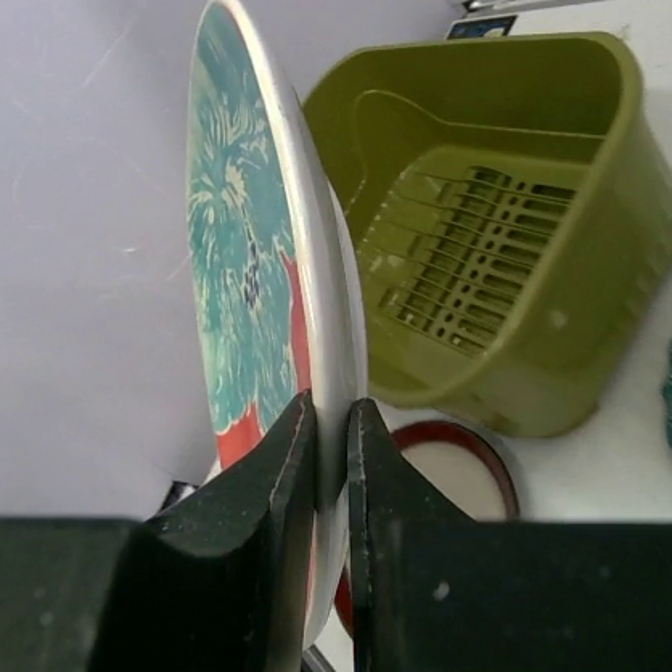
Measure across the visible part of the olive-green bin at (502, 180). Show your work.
Physical span ≈ 31.6 cm
Opposite edges: (465, 41), (559, 432)
Span in the image = sqrt((559 - 465)^2 + (432 - 41)^2) = 402 px
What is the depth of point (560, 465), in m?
0.483
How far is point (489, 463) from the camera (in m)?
0.510
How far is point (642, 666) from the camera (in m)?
0.029
